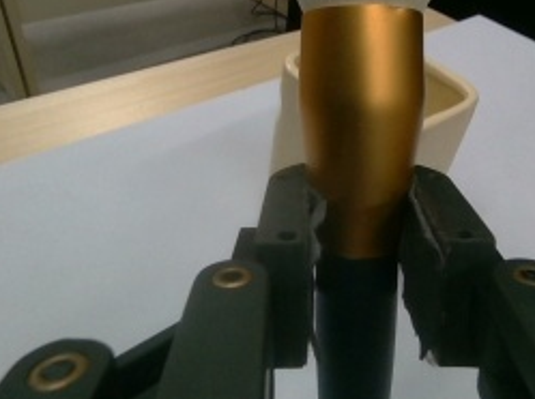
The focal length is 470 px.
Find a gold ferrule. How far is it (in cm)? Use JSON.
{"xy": [359, 58], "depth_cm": 7.6}
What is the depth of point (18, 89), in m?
1.324
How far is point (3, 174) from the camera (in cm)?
28.8
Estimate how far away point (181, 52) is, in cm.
169.1
